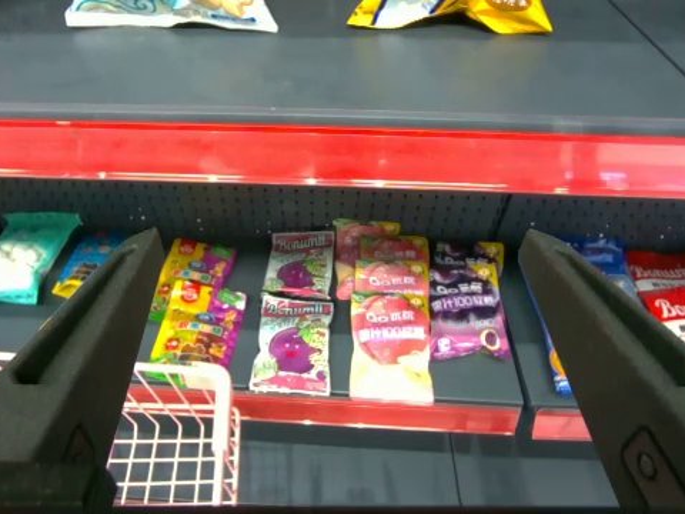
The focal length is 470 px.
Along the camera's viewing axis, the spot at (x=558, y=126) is 31 centimetres out.
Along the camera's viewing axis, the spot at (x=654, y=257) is 81 centimetres out.
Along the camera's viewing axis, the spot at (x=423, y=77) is 36 centimetres out.
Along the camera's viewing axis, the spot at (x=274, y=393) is 61 centimetres out.
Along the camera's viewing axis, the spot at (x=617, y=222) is 81 centimetres out.
